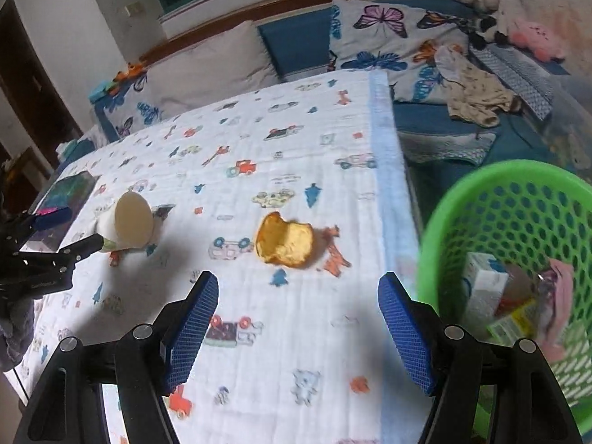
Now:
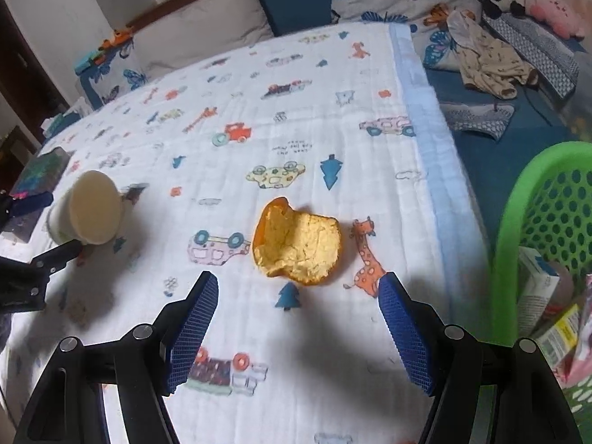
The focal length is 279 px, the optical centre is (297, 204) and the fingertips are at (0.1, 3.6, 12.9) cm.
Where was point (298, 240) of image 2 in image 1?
[287, 240]
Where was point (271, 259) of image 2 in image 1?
[267, 252]
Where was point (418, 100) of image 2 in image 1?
[382, 139]
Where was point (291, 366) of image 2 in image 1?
[279, 324]
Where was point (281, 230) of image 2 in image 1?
[275, 234]
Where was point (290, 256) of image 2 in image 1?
[281, 251]
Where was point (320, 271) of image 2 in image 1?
[299, 258]
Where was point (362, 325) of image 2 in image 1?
[328, 294]
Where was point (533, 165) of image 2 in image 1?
[467, 180]
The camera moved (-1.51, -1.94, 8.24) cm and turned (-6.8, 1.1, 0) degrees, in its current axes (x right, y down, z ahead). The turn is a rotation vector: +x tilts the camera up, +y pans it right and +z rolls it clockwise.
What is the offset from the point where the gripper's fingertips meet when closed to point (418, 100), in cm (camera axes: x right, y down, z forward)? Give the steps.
Same point in image 1: (382, 139)
Lens distortion: too large to triangulate
Depth by eye ~ 23.1 cm
Right of the camera ~ 11.3 cm
Down from the camera ~ -9.8 cm
From the fingertips = (right, down, depth) - fingertips = (11.3, -9.8, 23.1) - (0.1, 3.6, 12.9) = (11.2, -13.4, 10.2) cm
Between the fingers? no
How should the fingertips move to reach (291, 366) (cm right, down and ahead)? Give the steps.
Same point in image 1: (279, 324)
Lens distortion: too large to triangulate
Depth by eye ~ 13.4 cm
Right of the camera ~ -0.3 cm
Down from the camera ~ 8.9 cm
From the fingertips = (right, down, depth) - fingertips = (-0.3, 8.9, 13.4) - (0.1, 3.6, 12.9) = (-0.4, 5.3, 0.5) cm
Between the fingers? no
